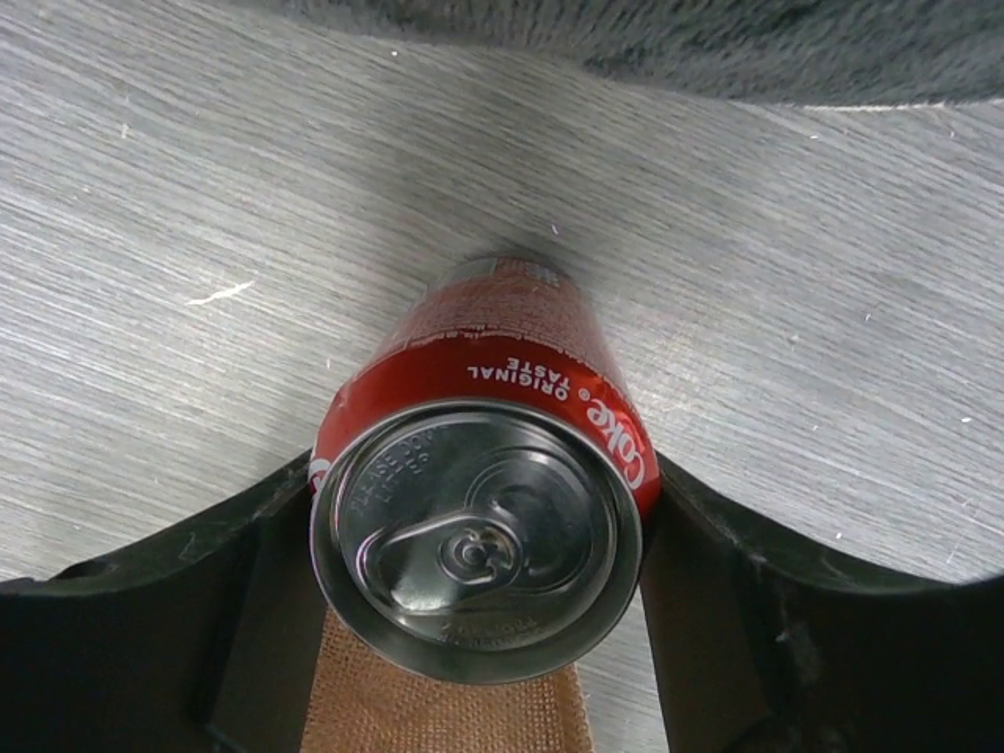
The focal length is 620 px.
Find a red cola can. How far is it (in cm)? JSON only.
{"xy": [487, 471], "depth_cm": 10.1}
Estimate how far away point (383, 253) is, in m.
0.198
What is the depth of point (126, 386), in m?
0.219
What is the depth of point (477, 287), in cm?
14.2
